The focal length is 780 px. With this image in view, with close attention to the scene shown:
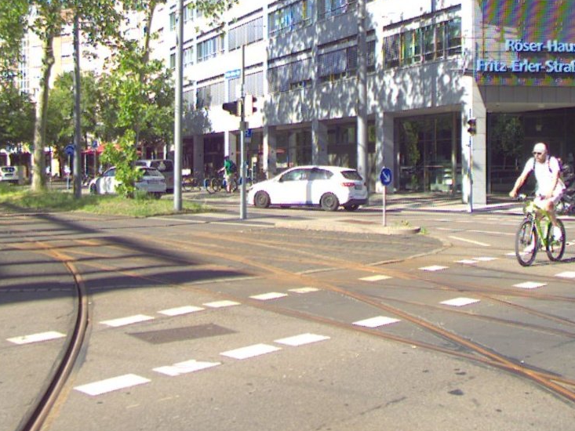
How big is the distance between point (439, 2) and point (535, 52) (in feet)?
14.0

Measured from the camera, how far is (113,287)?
9.35 metres

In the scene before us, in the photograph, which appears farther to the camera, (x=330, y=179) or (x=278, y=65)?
(x=278, y=65)

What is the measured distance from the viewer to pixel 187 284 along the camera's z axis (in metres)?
9.84

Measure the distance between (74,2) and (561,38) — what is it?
21.2 meters

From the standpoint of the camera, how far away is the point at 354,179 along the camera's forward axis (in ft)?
86.8

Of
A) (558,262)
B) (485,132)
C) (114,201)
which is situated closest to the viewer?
(558,262)

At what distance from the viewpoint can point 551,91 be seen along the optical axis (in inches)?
1240

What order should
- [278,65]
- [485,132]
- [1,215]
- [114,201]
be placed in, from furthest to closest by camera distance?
[278,65] > [485,132] > [114,201] > [1,215]

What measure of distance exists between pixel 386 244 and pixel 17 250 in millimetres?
6748

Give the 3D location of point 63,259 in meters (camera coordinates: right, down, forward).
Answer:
(-3.57, 0.68, 12.17)

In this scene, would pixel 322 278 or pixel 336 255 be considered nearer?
pixel 322 278

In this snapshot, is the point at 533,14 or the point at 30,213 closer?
the point at 30,213

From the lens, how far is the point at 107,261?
474 inches

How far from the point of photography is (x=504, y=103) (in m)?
33.3

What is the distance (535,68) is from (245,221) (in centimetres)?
1725

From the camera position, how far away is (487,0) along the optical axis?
29.7m

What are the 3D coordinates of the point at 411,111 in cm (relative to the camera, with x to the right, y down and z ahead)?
(587, -483, 3789)

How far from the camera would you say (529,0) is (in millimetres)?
31061

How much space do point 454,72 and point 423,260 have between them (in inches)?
821

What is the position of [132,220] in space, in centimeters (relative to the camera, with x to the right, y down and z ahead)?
(-419, 14, 2063)

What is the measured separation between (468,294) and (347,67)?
30.8 meters

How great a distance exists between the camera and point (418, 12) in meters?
34.0
